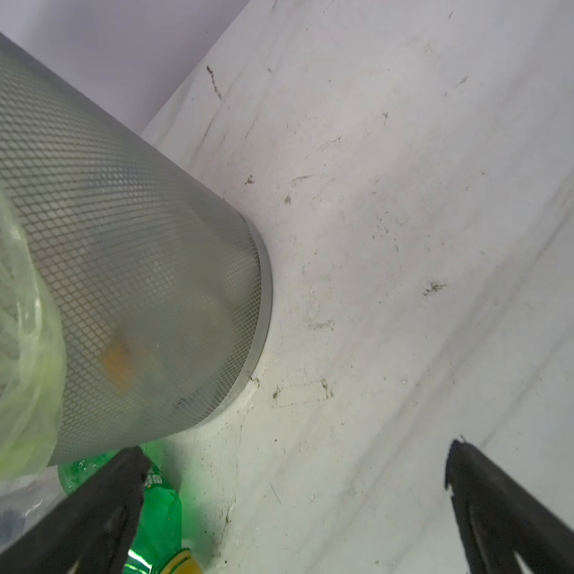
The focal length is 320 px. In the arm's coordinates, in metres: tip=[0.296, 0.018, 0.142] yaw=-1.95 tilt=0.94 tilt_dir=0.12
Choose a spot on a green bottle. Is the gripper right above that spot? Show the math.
Green bottle: pixel (162, 517)
Where the gripper would land: (410, 429)
Gap right in the image ≈ -0.183 m
Gap up in the image ≈ -0.065 m
Image right, in the arm's axes = (cos(yaw), sin(yaw)) = (cos(-1.95), sin(-1.95)) = (-0.370, -0.929)
Image up, in the arm's axes = (-sin(yaw), cos(yaw)) = (0.929, -0.370)
Move = gap right * image right + gap up * image up = -0.183 * (-0.370, -0.929) + (-0.065) * (0.929, -0.370) = (0.007, 0.194) m
New position = tip + move = (0.296, 0.018) + (0.007, 0.194) = (0.303, 0.212) m
Length of the move = sqrt(0.007^2 + 0.194^2) = 0.194 m
Lined up (within 0.02 m)? 0.194 >= 0.02, so no
